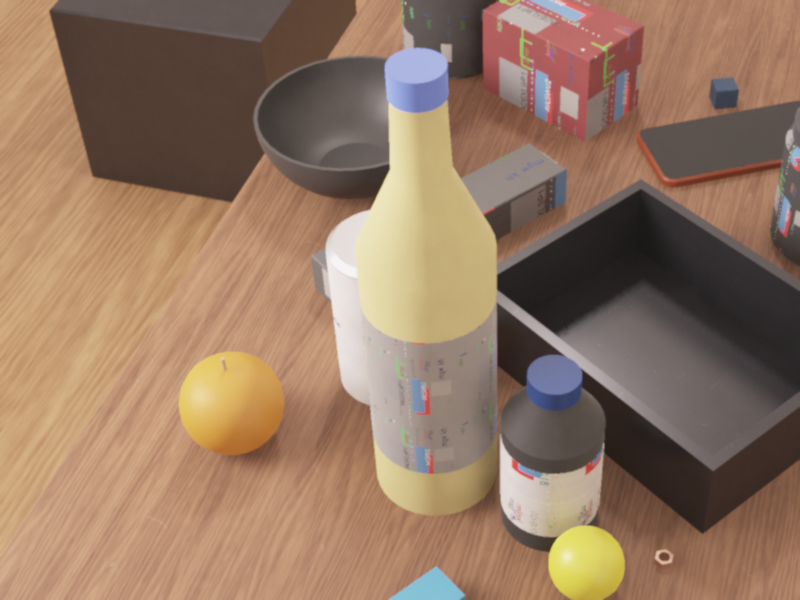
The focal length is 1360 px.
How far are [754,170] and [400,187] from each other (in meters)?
0.457

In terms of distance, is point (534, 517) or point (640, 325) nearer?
point (534, 517)

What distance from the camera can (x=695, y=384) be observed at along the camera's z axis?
0.895 metres

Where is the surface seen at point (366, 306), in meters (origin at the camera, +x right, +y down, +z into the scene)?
(-0.018, 0.004, 0.737)

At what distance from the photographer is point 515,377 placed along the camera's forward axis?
90.8cm

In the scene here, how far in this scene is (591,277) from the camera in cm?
97.4

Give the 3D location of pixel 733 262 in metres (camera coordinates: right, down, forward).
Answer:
(0.224, -0.025, 0.913)

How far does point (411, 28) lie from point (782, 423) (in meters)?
0.508

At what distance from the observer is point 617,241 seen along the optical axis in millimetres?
973

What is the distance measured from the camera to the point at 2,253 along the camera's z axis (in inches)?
97.70

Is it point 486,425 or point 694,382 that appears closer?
point 486,425

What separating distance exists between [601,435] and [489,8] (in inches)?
18.33

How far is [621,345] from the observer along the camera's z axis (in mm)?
924

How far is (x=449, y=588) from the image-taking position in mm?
773

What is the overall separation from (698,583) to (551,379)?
15.7cm

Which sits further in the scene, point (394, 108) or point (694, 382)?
point (694, 382)

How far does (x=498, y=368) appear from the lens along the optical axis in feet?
3.013

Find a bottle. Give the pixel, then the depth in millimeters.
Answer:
[550, 454], 749 millimeters
